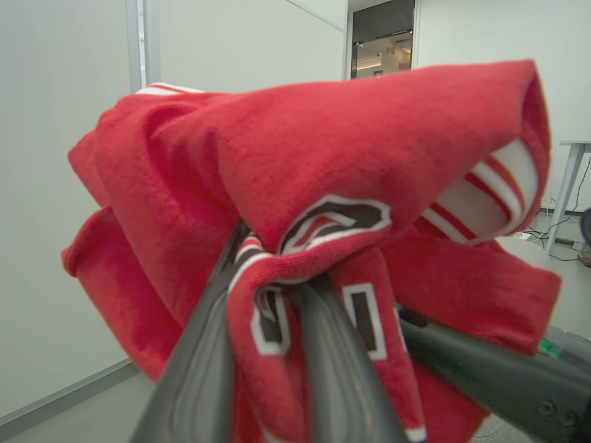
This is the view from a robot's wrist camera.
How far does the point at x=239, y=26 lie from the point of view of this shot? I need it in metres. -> Roughly 0.952 m.
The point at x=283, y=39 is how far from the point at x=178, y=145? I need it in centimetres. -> Roughly 124.4 cm.
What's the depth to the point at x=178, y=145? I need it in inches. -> Roughly 3.2 in.
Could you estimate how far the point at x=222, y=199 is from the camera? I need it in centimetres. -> Roughly 8.3 cm.
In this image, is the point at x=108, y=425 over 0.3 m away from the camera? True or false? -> True.
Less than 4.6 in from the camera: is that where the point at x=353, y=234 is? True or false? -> True.
